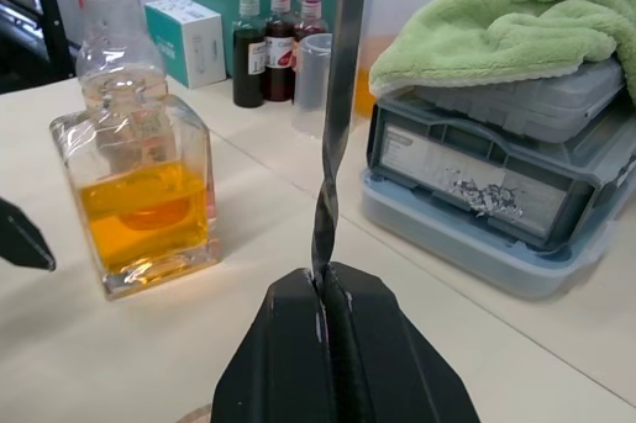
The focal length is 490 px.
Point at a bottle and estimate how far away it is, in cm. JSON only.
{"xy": [248, 28], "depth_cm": 53.2}
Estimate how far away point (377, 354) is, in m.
0.066
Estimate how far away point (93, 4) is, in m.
0.306
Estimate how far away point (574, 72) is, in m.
0.288
